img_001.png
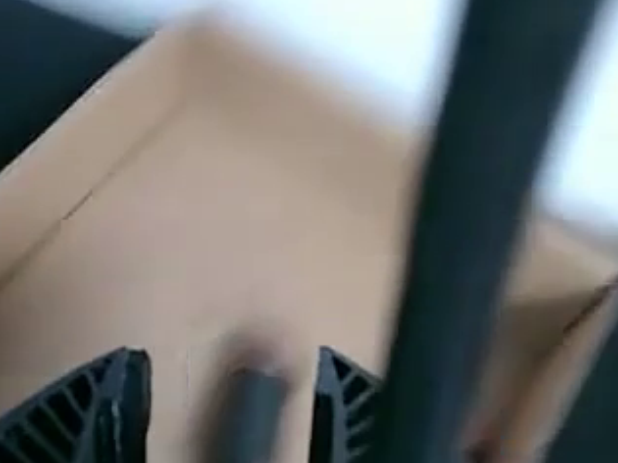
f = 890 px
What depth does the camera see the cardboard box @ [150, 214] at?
Its depth is about 0.291 meters.
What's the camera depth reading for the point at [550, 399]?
0.256 meters, roughly.
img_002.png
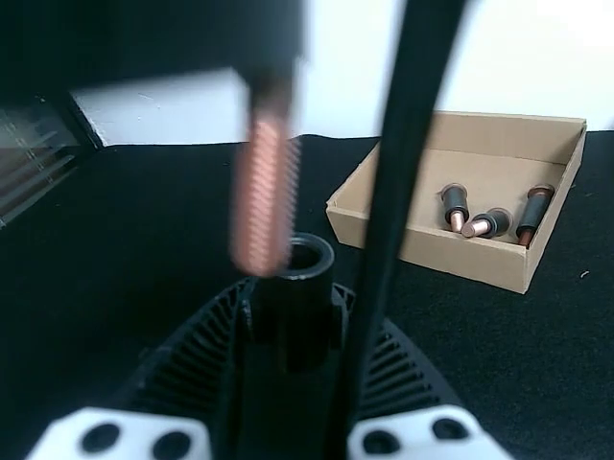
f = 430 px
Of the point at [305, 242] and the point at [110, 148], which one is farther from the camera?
That's the point at [110, 148].
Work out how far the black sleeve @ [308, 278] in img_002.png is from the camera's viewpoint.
The depth is 0.106 meters.
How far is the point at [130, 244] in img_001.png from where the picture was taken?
Its depth is about 0.283 meters.
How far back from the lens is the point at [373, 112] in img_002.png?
Somewhere near 0.478 meters.
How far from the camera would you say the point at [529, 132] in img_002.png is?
Roughly 0.373 meters from the viewpoint.
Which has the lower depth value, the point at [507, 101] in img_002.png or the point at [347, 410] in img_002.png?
The point at [347, 410] in img_002.png is the nearer one.
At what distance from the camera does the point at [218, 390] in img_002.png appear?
0.090 meters, roughly.
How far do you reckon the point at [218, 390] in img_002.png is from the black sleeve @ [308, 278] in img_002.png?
The distance is about 0.032 meters.
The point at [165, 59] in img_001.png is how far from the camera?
Somewhere near 0.299 meters.
